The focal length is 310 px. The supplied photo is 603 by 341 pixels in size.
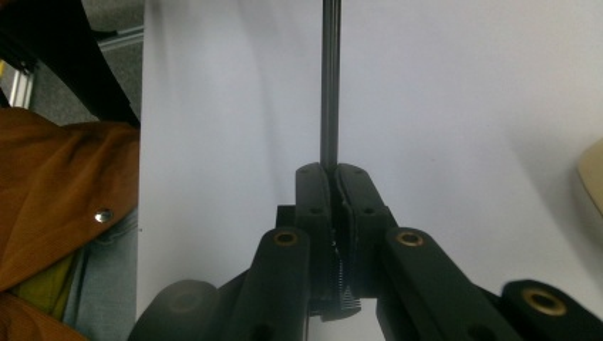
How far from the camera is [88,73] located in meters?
0.423

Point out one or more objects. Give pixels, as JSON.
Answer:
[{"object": "stick", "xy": [327, 85]}]

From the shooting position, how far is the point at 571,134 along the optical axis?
221 millimetres

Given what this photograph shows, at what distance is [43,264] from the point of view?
24.1 cm

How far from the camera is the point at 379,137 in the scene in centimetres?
23.5

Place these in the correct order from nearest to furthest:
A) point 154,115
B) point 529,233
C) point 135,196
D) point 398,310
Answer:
point 398,310
point 529,233
point 154,115
point 135,196

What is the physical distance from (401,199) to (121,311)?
0.840ft

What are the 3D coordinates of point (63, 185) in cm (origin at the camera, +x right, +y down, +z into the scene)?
(-22.6, 1.5, 29.1)

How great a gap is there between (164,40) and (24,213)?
19.4cm

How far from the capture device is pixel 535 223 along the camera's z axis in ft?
0.655

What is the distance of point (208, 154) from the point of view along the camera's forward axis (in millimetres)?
243

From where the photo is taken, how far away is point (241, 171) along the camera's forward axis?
23.5 centimetres

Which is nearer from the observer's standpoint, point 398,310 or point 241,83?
point 398,310

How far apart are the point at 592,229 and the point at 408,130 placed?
0.130m

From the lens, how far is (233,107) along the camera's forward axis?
258mm

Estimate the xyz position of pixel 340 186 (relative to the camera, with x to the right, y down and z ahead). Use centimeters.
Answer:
(1.2, 0.5, 9.0)

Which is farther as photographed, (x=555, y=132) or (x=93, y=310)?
(x=93, y=310)

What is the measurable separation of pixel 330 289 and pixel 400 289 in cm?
2.5
